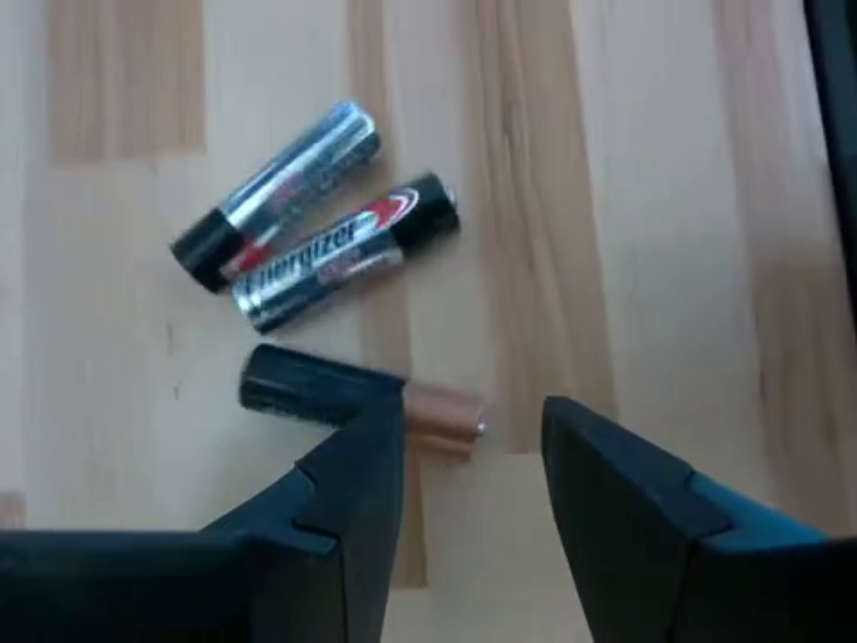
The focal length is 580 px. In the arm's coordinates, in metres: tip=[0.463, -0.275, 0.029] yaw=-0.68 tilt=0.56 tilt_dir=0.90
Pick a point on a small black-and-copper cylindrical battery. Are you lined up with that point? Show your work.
Small black-and-copper cylindrical battery: pixel (297, 384)
Where the gripper would land: (473, 431)
Gap right in the picture ≈ -0.035 m
Gap up in the picture ≈ 0.009 m
Picture right, in the arm's axes = (cos(yaw), sin(yaw)) = (cos(-0.68), sin(-0.68)) = (0.778, -0.629)
Picture up, in the arm's axes = (-sin(yaw), cos(yaw)) = (0.629, 0.778)
Move = gap right * picture right + gap up * picture up = -0.035 * (0.778, -0.629) + 0.009 * (0.629, 0.778) = (-0.022, 0.029) m
New position = tip + move = (0.463, -0.275) + (-0.022, 0.029) = (0.441, -0.246) m
Length of the move = sqrt((-0.022)^2 + 0.029^2) = 0.036 m
Lined up (within 0.02 m)? 0.036 >= 0.02, so no
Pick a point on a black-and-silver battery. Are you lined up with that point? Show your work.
Black-and-silver battery: pixel (222, 247)
Where the gripper would land: (473, 431)
Gap right in the picture ≈ -0.051 m
Gap up in the picture ≈ 0.037 m
Picture right, in the arm's axes = (cos(yaw), sin(yaw)) = (cos(-0.68), sin(-0.68)) = (0.778, -0.629)
Picture up, in the arm's axes = (-sin(yaw), cos(yaw)) = (0.629, 0.778)
Move = gap right * picture right + gap up * picture up = -0.051 * (0.778, -0.629) + 0.037 * (0.629, 0.778) = (-0.016, 0.061) m
New position = tip + move = (0.463, -0.275) + (-0.016, 0.061) = (0.447, -0.214) m
Length of the move = sqrt((-0.016)^2 + 0.061^2) = 0.063 m
Lined up (within 0.02 m)? 0.063 >= 0.02, so no
